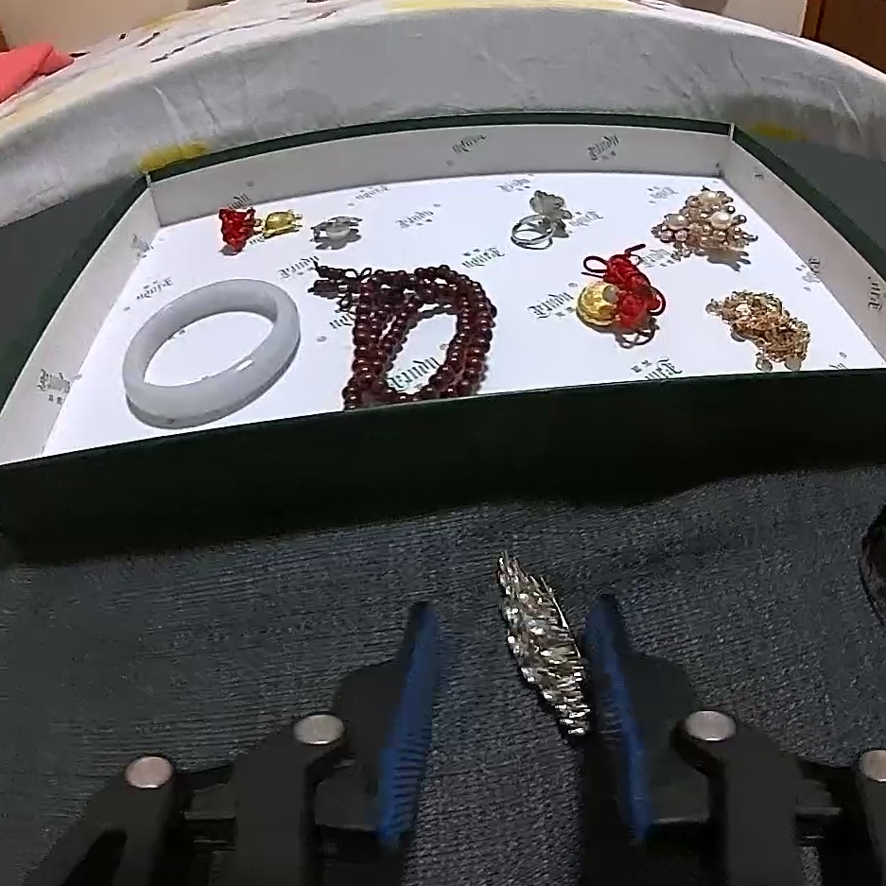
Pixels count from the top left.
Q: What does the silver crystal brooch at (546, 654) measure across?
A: Roughly 14mm
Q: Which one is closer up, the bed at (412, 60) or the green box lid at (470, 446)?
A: The green box lid
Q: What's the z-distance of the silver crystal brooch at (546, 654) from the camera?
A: Roughly 122mm
